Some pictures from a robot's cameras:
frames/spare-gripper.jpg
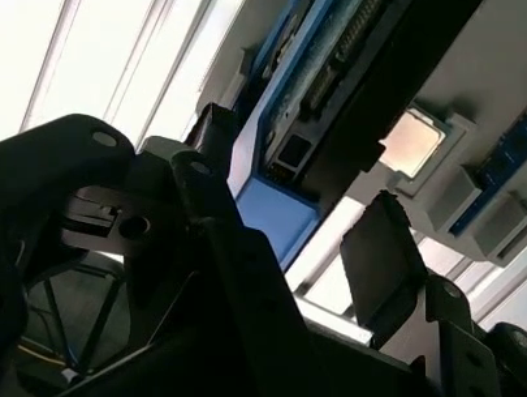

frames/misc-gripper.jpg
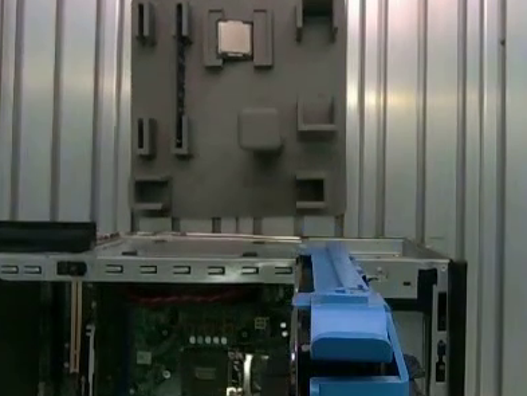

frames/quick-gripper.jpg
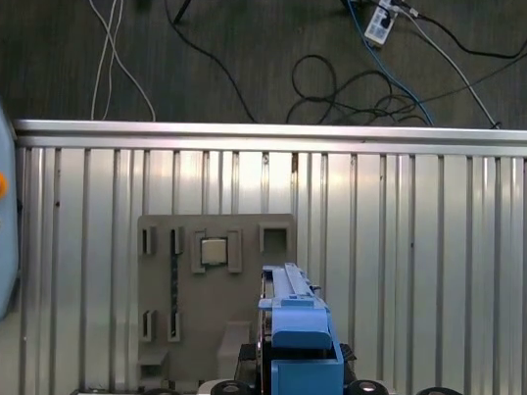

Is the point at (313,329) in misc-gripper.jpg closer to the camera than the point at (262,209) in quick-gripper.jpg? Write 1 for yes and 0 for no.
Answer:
1
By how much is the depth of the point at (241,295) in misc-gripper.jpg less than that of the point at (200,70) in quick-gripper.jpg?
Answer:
88.6 cm
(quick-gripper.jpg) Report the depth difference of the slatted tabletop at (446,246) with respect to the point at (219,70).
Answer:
-86.6 cm
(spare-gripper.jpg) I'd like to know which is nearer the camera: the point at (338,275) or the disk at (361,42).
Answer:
the disk at (361,42)
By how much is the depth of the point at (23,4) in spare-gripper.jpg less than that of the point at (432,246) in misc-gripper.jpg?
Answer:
25.0 cm
